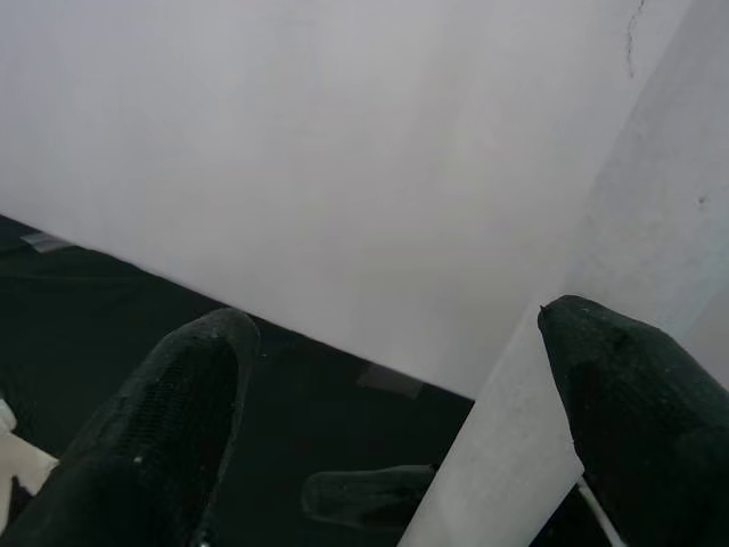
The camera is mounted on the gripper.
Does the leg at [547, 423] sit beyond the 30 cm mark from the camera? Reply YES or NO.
NO
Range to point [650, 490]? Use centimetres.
6.4
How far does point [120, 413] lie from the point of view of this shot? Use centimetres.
6.5
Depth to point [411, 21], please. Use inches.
11.9
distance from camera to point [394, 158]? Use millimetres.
346
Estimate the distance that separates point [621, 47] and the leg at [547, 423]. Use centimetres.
26.0
